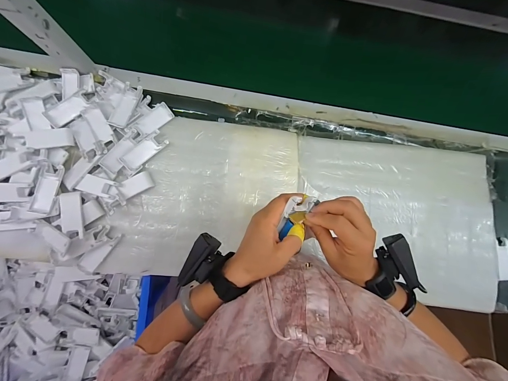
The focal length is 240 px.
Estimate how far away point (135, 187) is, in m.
0.527
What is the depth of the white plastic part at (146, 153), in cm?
54.4
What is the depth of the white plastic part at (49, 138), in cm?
51.0
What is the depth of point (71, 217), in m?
0.490
